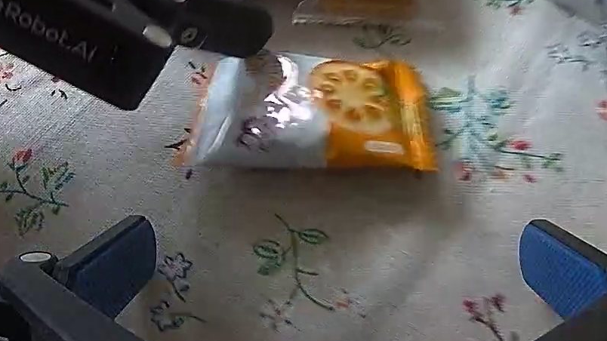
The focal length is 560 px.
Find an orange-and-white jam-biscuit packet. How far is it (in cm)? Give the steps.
Location: (272, 109)
Edges: (200, 108), (426, 112)
Size in pixels = sqrt((426 - 200)^2 + (112 - 108)^2) = 226 px
Actual size: about 7.0 cm
Distance = focal length * actual size / size in pixels = 560 * 7.0 / 226 = 17.3 cm
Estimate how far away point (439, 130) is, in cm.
18.2
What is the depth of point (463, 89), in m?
0.19
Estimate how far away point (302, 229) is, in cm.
16.0
